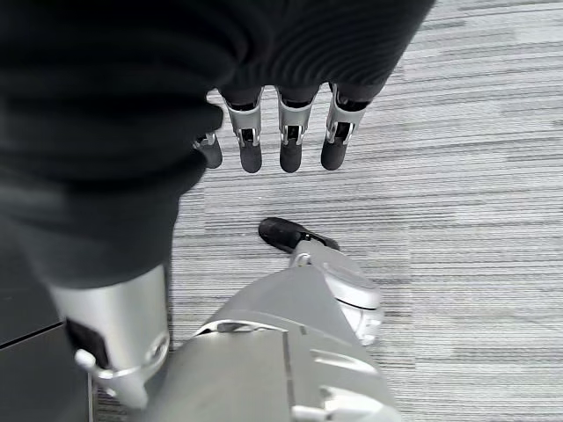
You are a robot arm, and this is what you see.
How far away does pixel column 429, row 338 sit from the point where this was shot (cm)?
55.4 centimeters.

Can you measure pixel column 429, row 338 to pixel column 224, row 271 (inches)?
17.7 inches.

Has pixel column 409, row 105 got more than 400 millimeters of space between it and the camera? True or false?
True.

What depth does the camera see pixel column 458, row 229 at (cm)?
54.9 centimeters.

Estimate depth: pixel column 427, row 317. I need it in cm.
55.6 centimeters.

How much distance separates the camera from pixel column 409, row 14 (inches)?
2.6 inches.

